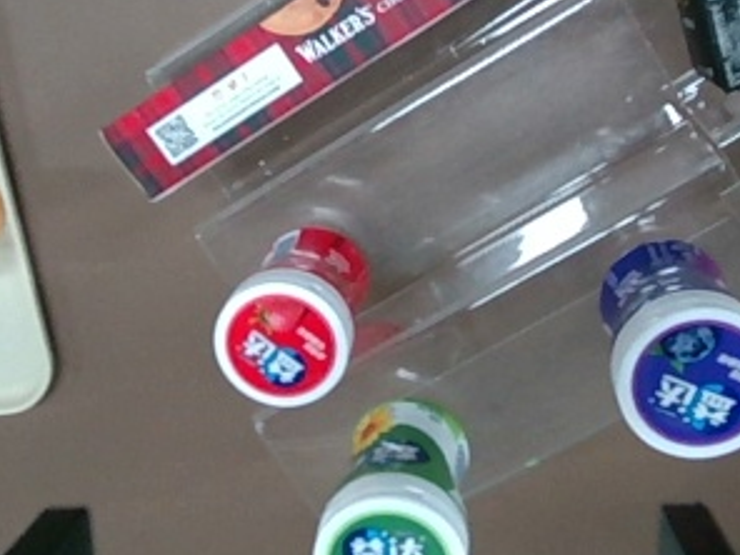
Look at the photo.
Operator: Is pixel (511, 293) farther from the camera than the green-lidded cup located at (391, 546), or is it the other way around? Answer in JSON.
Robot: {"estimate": "pixel (511, 293)"}
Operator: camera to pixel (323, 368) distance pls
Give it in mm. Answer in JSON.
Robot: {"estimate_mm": 398}
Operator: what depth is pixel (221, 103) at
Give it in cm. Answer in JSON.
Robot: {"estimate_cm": 43}
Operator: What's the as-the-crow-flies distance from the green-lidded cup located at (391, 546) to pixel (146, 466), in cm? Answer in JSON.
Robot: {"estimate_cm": 31}
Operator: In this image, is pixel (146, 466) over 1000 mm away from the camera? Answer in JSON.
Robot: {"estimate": false}
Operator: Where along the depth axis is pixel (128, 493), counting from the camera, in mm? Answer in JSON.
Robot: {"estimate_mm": 631}
